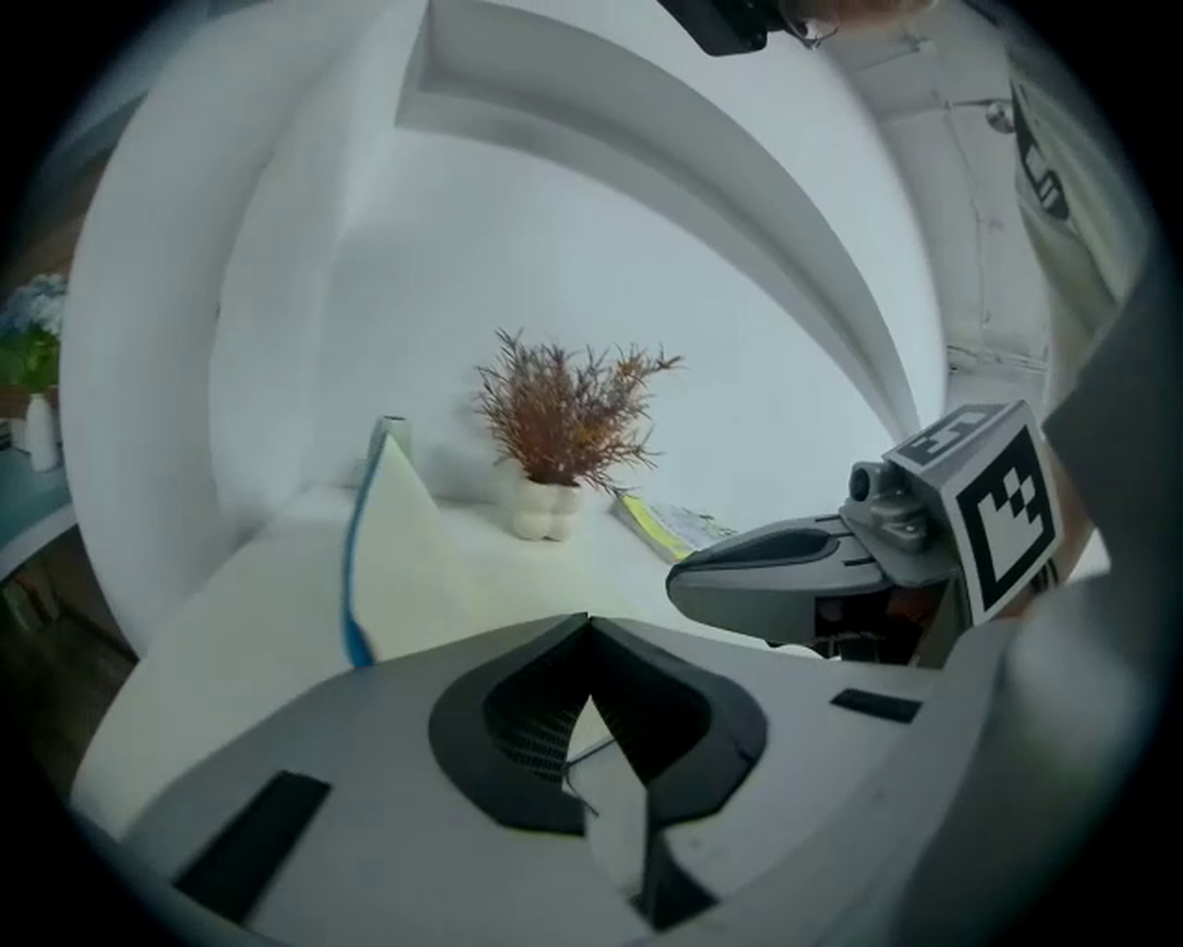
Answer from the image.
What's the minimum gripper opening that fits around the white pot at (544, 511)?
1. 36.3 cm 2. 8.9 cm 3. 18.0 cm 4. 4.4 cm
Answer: 2
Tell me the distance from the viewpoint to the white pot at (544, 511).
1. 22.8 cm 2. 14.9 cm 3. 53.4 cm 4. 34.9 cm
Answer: 4
